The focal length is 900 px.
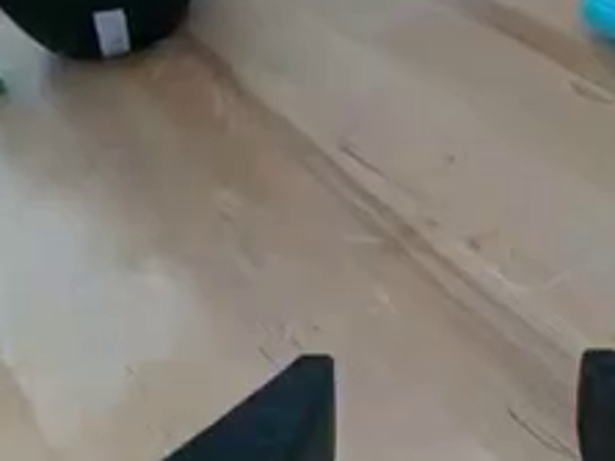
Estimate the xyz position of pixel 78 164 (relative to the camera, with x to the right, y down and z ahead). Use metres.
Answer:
(-0.085, -0.025, 0.345)

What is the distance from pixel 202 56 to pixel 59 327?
0.148 m

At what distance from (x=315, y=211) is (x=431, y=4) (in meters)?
0.132

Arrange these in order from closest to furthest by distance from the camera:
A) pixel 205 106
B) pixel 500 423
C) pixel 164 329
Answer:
pixel 500 423 → pixel 164 329 → pixel 205 106

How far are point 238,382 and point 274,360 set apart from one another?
1.2cm

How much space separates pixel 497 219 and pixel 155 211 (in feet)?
0.387

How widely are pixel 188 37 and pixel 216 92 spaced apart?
5.1 centimetres

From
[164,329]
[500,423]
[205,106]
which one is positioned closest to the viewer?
[500,423]

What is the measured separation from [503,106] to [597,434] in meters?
0.237

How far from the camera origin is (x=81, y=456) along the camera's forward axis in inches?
9.67

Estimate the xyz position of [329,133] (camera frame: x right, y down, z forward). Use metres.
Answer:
(0.009, -0.035, 0.327)

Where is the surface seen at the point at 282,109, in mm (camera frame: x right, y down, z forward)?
(-9, -46, 345)

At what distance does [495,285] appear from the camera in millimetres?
258

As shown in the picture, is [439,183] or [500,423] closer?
[500,423]

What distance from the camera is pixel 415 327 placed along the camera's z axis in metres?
0.253

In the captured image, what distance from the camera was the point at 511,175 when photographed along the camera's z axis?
291 millimetres

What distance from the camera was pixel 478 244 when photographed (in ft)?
0.891

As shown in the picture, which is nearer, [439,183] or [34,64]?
[439,183]

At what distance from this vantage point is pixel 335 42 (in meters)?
0.373

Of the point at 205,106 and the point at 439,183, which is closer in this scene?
the point at 439,183

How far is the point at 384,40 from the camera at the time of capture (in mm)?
367

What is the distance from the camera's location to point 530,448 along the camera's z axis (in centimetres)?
21.6

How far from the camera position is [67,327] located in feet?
0.925
